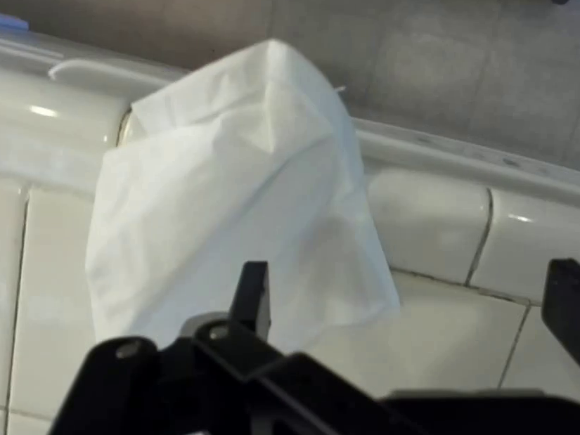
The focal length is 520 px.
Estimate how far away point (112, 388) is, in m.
0.096
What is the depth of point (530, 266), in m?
0.216
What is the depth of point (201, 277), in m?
0.177
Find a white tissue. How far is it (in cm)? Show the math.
Position in the image: (236, 189)
Opposite edges: (87, 245), (363, 174)
Size in the image = √((363 - 87)² + (245 - 174)²) = 285 px
Physical size ≈ 9.8 cm
Distance = focal length × physical size / size in the image = 520 × 9.8 / 285 = 17.9 cm
